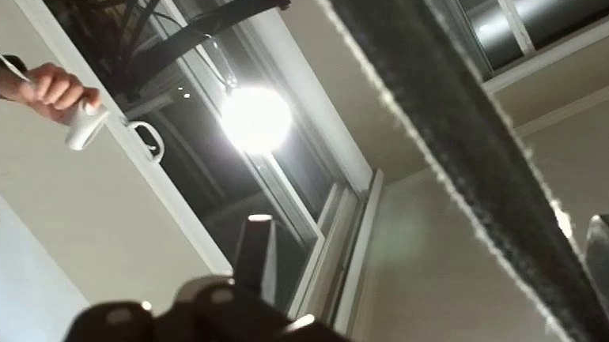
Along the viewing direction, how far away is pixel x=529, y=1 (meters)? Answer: 3.813 m
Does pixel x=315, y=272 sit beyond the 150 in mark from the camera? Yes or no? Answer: no
